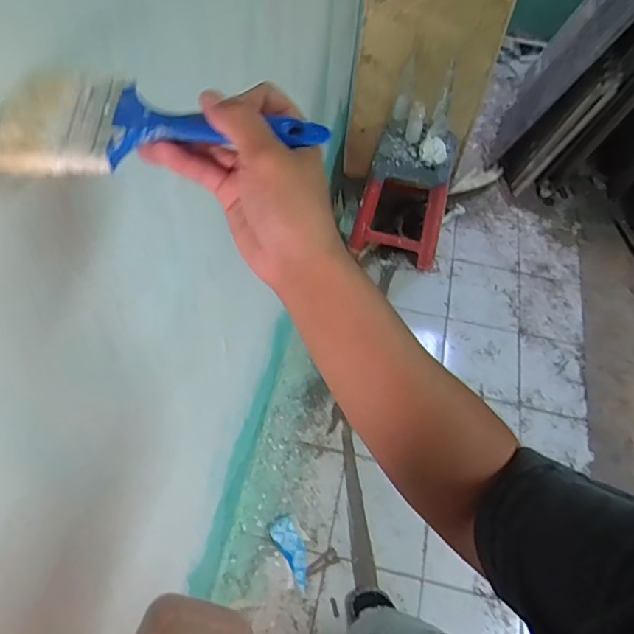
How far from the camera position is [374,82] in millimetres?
1844

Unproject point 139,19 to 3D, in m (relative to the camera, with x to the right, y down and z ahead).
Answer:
(-0.154, -0.258, 0.434)

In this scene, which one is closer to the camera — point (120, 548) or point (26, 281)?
point (26, 281)

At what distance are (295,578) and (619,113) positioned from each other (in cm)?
198.6

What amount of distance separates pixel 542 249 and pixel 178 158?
202.5cm

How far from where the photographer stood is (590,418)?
1.697 metres

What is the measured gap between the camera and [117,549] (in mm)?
680

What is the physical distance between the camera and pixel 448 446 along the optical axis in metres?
0.351

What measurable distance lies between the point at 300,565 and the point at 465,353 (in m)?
0.905

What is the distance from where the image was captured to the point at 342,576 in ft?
4.585

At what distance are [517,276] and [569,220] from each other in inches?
16.18

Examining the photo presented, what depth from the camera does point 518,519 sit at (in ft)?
1.078

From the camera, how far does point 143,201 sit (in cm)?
52.1

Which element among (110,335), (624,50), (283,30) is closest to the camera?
(110,335)

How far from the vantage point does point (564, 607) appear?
29.4 cm

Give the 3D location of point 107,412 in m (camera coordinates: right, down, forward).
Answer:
(-0.223, 0.102, 0.538)

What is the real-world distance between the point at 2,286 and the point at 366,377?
10.05 inches

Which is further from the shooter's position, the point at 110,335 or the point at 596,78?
the point at 596,78

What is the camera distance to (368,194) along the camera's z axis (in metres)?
1.846

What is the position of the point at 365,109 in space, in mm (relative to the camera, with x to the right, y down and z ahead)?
(185, -794, 1926)

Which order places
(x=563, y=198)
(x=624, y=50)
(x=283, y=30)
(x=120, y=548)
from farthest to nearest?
(x=563, y=198) → (x=624, y=50) → (x=283, y=30) → (x=120, y=548)

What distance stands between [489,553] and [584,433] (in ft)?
5.035

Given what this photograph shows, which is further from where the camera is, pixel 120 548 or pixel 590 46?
pixel 590 46
